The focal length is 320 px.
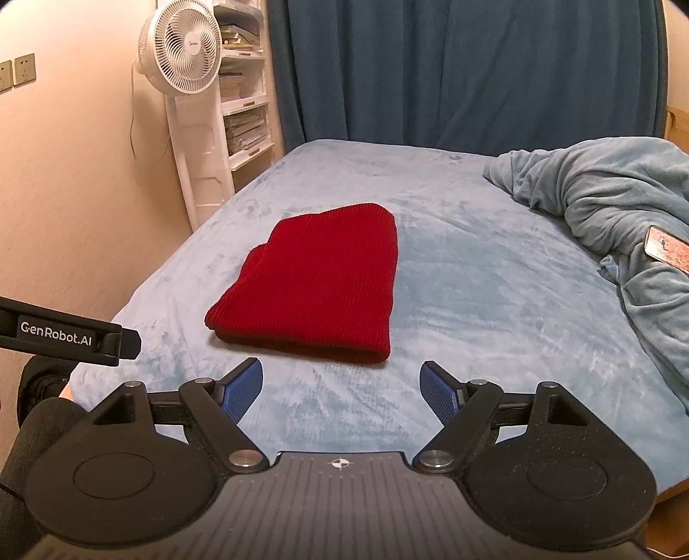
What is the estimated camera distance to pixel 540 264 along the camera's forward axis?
61.1 cm

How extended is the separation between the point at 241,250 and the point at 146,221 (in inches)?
26.33

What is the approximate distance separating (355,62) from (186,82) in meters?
0.80

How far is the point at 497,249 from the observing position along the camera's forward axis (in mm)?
661

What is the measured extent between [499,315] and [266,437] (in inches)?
15.91

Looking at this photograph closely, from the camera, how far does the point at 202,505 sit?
42mm

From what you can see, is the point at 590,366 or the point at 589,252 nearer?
the point at 590,366

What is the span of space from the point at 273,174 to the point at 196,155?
0.36m

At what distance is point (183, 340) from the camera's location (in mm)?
443

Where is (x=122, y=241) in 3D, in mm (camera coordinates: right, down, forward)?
(-767, -163, 928)

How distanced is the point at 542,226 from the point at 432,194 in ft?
1.13

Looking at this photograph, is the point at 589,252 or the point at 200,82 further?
the point at 200,82

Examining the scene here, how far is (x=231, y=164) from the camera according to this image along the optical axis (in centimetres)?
116.8

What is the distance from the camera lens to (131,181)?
91.8 centimetres

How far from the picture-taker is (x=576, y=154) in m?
0.62

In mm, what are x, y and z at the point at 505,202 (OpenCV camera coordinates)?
(510, -270, 900)

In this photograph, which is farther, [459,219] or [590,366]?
[459,219]

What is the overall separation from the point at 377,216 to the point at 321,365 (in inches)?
11.39

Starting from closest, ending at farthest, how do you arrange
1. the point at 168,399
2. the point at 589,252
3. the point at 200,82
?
the point at 168,399 → the point at 589,252 → the point at 200,82

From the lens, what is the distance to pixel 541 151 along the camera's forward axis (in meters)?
0.87

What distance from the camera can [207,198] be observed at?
4.051 ft

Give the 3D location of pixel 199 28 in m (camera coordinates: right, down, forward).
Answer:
(-0.441, -0.797, 0.670)

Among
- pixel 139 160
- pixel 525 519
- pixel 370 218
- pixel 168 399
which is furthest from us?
pixel 139 160
